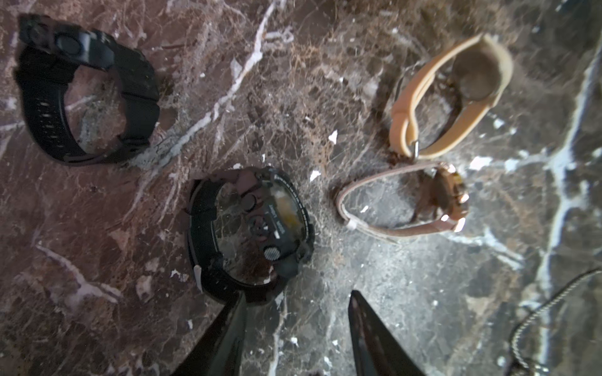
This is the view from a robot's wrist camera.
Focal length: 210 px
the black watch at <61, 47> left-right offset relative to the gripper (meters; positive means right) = -0.12
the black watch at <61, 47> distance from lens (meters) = 0.11
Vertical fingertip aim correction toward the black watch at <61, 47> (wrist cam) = up
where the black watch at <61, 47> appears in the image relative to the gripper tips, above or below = above
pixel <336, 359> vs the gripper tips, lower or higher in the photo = lower
